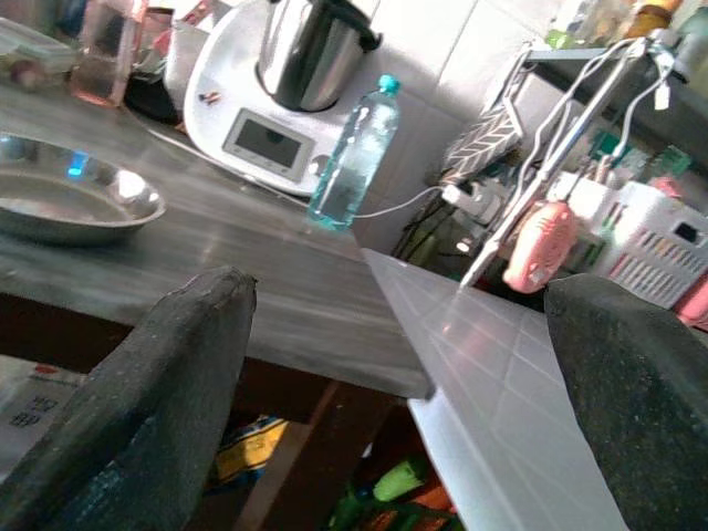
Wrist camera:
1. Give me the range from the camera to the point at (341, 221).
About 68.1 cm.
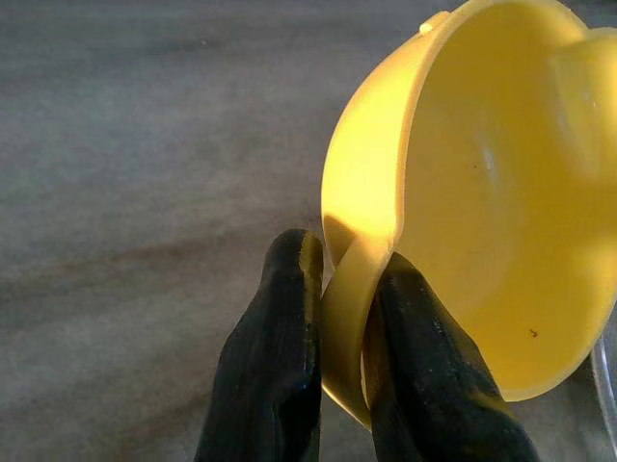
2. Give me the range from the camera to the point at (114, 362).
About 11.7 cm.
